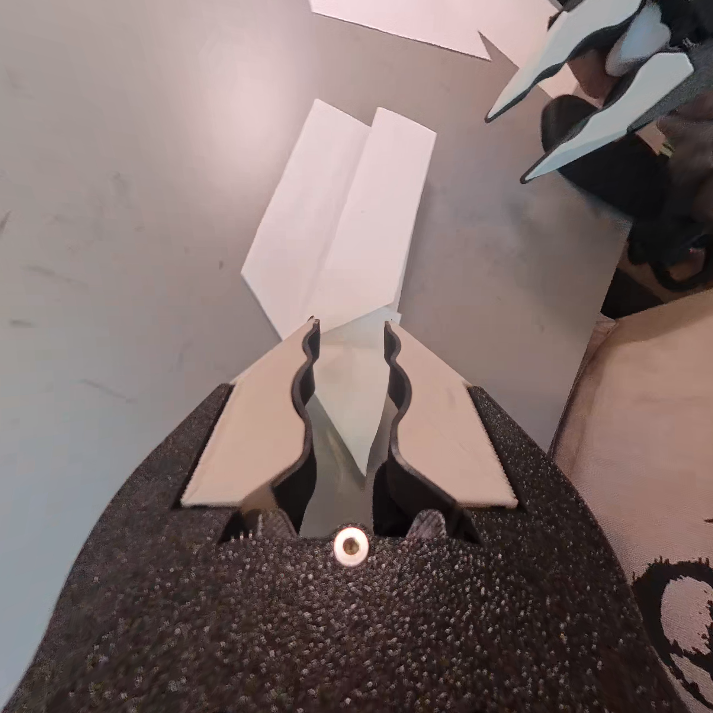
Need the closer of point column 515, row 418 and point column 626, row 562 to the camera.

point column 626, row 562

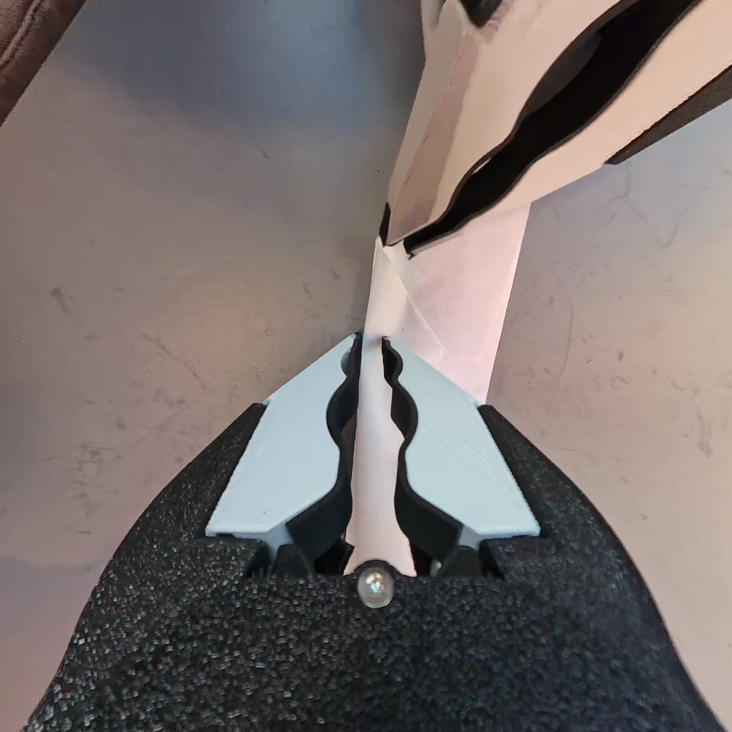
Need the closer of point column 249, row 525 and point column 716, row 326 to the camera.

point column 249, row 525

